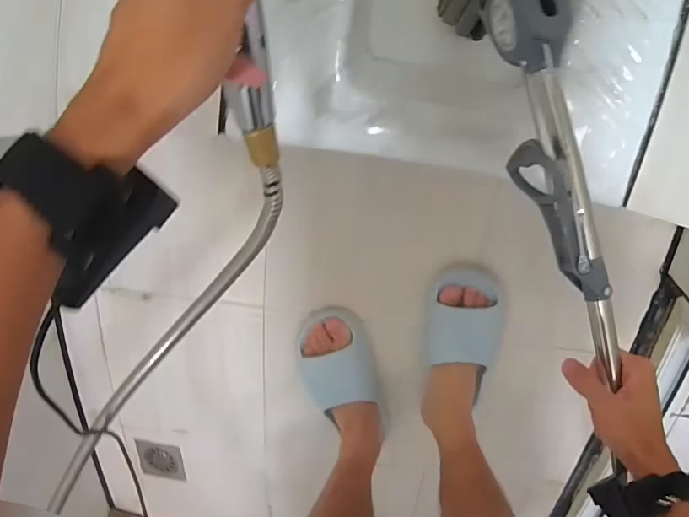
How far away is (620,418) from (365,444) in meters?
0.404

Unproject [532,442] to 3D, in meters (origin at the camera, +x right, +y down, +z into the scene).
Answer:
(0.314, 0.307, 0.789)

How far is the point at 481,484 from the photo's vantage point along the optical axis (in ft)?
1.863

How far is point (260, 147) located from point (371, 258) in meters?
0.408

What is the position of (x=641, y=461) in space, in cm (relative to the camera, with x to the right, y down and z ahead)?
(23.7, 15.9, 34.2)

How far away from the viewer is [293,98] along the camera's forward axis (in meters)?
0.498

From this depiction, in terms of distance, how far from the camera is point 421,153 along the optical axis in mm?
514

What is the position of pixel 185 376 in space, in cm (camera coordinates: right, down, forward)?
(-27.1, 18.8, 82.9)

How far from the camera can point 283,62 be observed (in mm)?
490

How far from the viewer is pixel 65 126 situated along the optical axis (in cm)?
17.3

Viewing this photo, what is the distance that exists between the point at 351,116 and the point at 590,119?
247 mm

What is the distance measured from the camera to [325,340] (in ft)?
2.401

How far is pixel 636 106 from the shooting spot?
456mm

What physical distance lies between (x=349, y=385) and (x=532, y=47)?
57.4 cm

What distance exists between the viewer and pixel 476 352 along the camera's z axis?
0.709 m

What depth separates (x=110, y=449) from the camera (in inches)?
35.67
